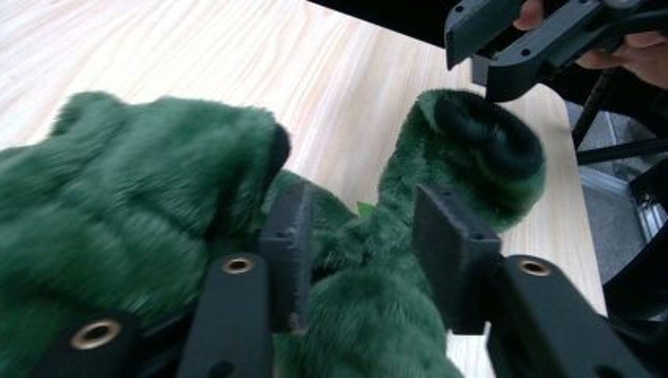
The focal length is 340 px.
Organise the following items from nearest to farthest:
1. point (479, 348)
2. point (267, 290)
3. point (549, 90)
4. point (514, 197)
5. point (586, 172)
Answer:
1. point (267, 290)
2. point (514, 197)
3. point (479, 348)
4. point (549, 90)
5. point (586, 172)

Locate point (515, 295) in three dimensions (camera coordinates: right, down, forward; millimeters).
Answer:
(33, 19, 61)

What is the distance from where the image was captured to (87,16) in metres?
0.260

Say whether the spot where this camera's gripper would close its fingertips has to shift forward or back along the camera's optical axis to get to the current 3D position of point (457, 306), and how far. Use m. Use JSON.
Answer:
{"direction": "back", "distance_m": 0.038}

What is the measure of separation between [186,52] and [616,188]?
5.175ft

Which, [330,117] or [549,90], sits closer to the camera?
[330,117]

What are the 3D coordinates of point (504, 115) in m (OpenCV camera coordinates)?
(0.069, -0.030, 0.137)

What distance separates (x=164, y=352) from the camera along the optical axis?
60 mm

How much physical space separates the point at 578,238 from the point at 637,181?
4.768 ft

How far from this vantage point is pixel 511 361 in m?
0.064

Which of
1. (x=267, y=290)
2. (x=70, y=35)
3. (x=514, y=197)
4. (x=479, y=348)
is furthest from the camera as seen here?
(x=70, y=35)

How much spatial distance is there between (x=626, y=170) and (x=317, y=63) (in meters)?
1.600

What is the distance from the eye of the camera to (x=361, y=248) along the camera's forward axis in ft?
0.472

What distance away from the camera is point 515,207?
0.143 meters

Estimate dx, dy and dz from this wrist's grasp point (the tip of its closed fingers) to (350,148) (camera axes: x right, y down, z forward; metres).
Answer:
(0.002, -0.035, 0.120)

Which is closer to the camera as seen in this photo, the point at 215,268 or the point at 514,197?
the point at 215,268

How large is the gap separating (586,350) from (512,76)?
10.4 cm

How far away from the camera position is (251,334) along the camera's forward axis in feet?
0.168

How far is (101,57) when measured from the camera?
0.784 feet

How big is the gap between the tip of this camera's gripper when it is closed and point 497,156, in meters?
0.061

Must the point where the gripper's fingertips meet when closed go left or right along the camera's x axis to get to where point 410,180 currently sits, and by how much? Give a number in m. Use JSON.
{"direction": "right", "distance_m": 0.024}

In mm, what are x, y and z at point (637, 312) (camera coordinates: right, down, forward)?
(323, 132, 363)

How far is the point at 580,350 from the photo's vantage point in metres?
0.048

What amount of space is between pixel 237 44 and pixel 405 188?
204mm

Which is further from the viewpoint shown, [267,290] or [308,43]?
[308,43]

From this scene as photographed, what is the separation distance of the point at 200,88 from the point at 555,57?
0.211 m

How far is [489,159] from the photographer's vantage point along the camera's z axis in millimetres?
134
